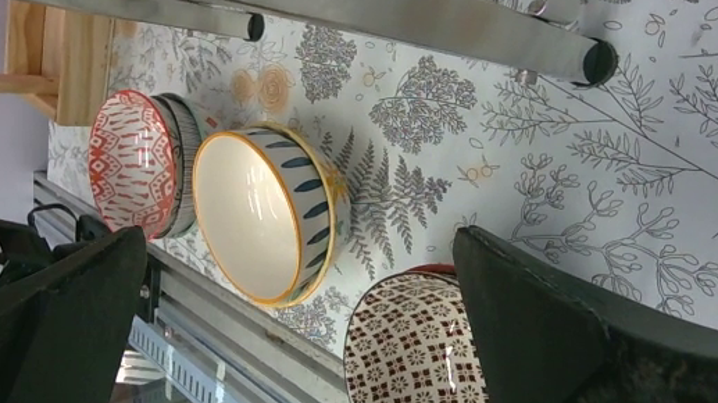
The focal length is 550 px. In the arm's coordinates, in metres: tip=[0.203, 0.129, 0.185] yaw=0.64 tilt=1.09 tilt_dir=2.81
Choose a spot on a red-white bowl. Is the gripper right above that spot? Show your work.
Red-white bowl: at (134, 173)
Going straight down, the gripper lands at: (566, 179)
Gap right in the image ~ -0.337 m
Gap up in the image ~ -0.014 m
Image right, in the arm's axes = (cos(yaw), sin(yaw)) = (cos(0.64), sin(0.64)) = (0.802, 0.597)
Image up, in the arm's axes = (-sin(yaw), cos(yaw)) = (-0.597, 0.802)
Move = gap right * image right + gap up * image up = -0.337 * (0.802, 0.597) + (-0.014) * (-0.597, 0.802) = (-0.262, -0.212) m
Target = tip + move = (0.203, 0.129) + (-0.262, -0.212) = (-0.059, -0.083) m
Length of the move = sqrt((-0.262)**2 + (-0.212)**2) = 0.337 m
Lined up (within 0.02 m)? 0.337 >= 0.02, so no
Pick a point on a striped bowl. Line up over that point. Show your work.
Striped bowl: at (260, 193)
Going straight down, the gripper lands at: (566, 179)
Gap right in the image ~ -0.191 m
Gap up in the image ~ -0.021 m
Image right, in the arm's axes = (cos(yaw), sin(yaw)) = (cos(0.64), sin(0.64)) = (0.802, 0.597)
Image up, in the arm's axes = (-sin(yaw), cos(yaw)) = (-0.597, 0.802)
Move = gap right * image right + gap up * image up = -0.191 * (0.802, 0.597) + (-0.021) * (-0.597, 0.802) = (-0.141, -0.131) m
Target = tip + move = (0.203, 0.129) + (-0.141, -0.131) = (0.062, -0.002) m
Length of the move = sqrt((-0.141)**2 + (-0.131)**2) = 0.192 m
Lined up before moving (within 0.02 m)? 0.192 >= 0.02, so no
